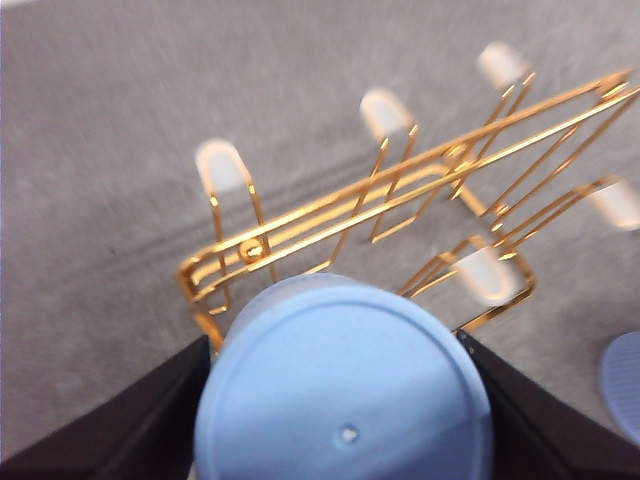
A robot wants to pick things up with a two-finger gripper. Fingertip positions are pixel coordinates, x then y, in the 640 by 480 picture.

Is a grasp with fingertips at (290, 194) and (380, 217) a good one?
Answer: No

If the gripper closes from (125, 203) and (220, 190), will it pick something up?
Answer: No

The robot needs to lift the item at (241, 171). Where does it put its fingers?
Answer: [[185, 207], [272, 193]]

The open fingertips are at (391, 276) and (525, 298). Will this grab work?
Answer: Yes

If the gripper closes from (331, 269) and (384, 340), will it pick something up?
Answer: No

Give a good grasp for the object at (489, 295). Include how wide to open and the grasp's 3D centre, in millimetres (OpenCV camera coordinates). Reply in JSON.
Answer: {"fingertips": [[434, 264], [491, 333]], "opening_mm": 41, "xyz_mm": [62, 28, 218]}

